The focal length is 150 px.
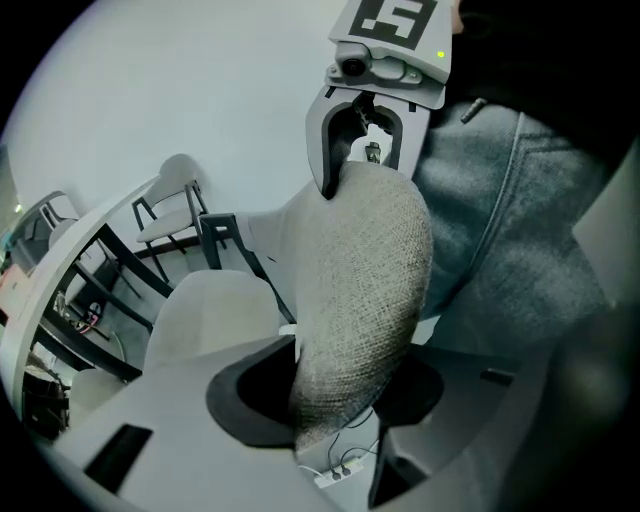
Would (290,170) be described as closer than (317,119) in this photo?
No

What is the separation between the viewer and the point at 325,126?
4.21 inches

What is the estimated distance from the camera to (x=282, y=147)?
3.155ft

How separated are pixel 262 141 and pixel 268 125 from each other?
0.123 meters

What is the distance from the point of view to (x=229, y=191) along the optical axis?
1033mm

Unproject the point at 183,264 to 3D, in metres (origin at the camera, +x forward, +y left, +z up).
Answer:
(1.090, 1.266, -0.063)

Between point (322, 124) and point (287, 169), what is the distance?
1183 millimetres

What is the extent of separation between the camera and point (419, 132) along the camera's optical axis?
0.082 meters

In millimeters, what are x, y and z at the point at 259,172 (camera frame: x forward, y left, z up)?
(1029, 484, 664)

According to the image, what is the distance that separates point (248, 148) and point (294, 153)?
34.8cm

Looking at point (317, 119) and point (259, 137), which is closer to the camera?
point (317, 119)

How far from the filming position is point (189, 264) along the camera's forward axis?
110.2cm

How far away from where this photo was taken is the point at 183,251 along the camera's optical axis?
3.839 feet

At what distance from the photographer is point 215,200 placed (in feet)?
3.384

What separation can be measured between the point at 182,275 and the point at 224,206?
69.5cm

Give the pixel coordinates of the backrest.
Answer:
(366, 290)

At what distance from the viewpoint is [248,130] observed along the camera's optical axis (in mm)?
798

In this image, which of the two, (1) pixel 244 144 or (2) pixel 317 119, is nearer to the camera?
(2) pixel 317 119
